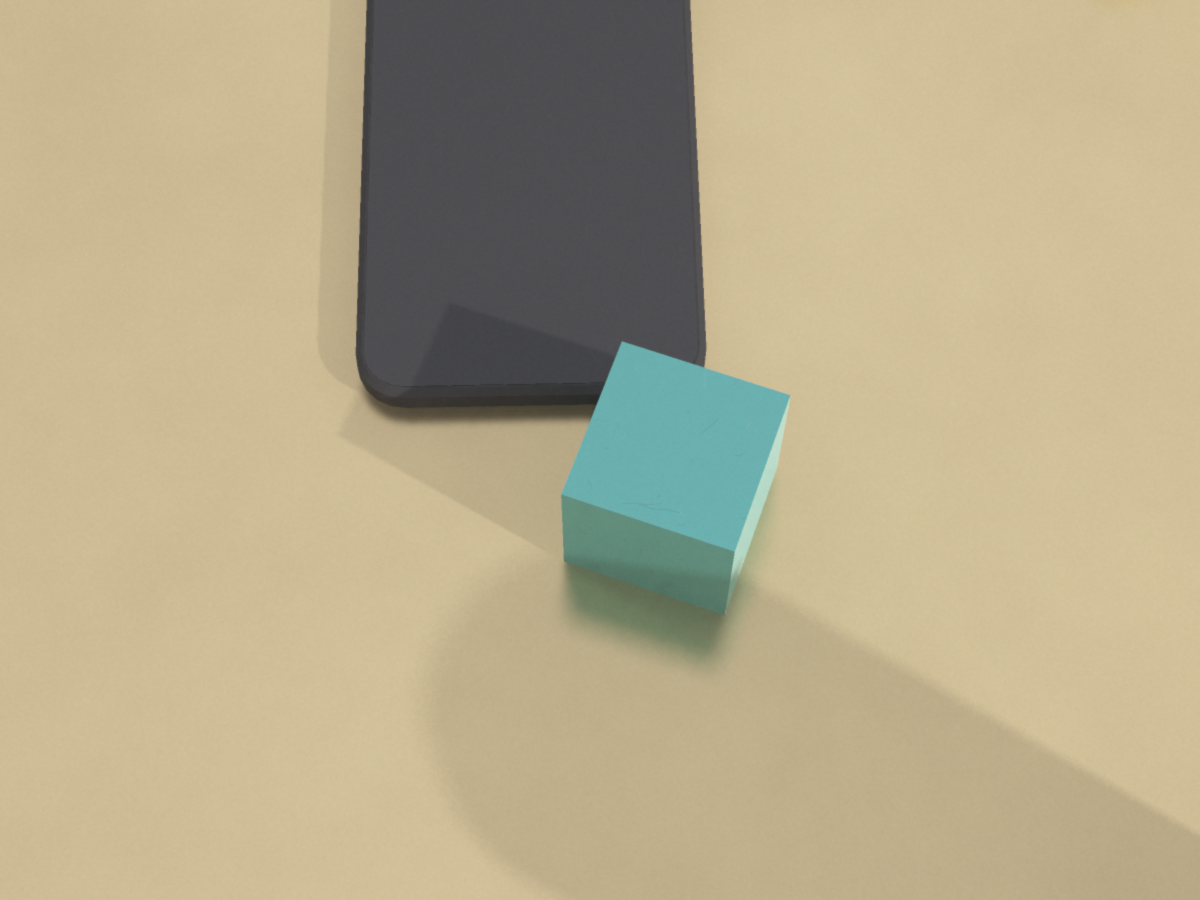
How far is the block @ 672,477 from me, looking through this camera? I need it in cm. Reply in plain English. About 42 centimetres from the camera.
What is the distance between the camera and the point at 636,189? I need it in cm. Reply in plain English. Depth: 47 centimetres.
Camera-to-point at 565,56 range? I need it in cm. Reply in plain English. Close to 49 centimetres.
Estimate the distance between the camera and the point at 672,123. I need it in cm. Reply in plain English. Close to 48 centimetres.
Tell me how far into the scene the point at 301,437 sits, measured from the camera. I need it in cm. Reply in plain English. It's roughly 46 centimetres from the lens.
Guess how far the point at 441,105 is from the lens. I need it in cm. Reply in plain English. Roughly 48 centimetres from the viewpoint.
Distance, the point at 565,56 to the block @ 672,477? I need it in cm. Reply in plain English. I get 12 centimetres.
